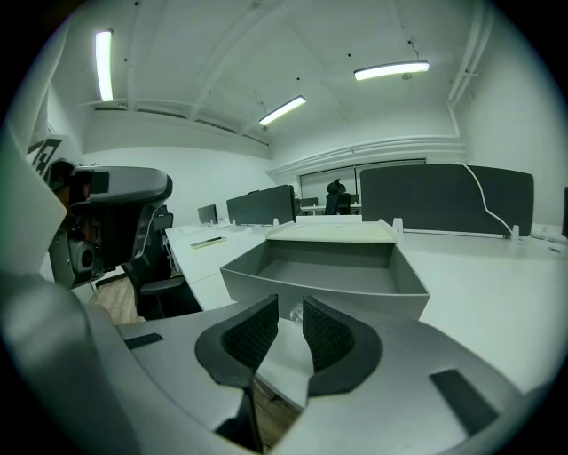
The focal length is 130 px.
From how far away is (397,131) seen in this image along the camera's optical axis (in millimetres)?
1966

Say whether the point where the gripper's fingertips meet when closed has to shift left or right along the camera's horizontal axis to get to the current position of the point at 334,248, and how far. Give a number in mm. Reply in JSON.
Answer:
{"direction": "right", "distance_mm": 90}

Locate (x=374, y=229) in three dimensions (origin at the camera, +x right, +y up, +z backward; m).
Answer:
(0.172, -0.002, -0.236)

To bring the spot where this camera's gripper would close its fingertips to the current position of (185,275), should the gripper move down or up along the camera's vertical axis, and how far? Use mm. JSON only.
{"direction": "down", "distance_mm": 59}

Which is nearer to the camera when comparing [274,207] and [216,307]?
[216,307]

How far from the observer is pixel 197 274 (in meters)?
0.27

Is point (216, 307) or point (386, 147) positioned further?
point (386, 147)

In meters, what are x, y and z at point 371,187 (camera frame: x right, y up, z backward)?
(0.329, 0.159, -0.456)

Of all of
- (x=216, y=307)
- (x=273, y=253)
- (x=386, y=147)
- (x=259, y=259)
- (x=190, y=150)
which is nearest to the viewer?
(x=216, y=307)

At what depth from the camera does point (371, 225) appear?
27.4 centimetres

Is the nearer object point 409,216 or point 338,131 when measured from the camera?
point 409,216

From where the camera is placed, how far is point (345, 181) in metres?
3.37

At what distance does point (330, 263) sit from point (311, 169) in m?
3.96

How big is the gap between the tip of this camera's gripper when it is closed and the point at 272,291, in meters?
0.04

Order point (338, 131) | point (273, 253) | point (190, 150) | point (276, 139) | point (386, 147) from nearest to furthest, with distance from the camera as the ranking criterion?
point (273, 253)
point (386, 147)
point (190, 150)
point (338, 131)
point (276, 139)

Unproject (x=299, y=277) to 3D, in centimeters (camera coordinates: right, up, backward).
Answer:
(2.3, -8.5, -22.3)

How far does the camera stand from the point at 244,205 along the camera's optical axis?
1.04 meters

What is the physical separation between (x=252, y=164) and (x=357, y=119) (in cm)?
301.2

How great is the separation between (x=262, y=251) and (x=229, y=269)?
84 mm

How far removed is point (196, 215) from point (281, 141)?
332.3 centimetres

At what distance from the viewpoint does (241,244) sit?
510mm

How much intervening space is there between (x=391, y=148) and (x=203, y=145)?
428.5 cm

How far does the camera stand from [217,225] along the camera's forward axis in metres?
1.34

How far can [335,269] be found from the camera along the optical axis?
22.4 centimetres

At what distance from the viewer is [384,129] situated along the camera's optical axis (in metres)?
2.11

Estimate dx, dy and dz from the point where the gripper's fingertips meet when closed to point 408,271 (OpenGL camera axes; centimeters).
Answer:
(14.5, 0.5, -0.9)

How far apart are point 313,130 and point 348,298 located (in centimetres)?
414.5
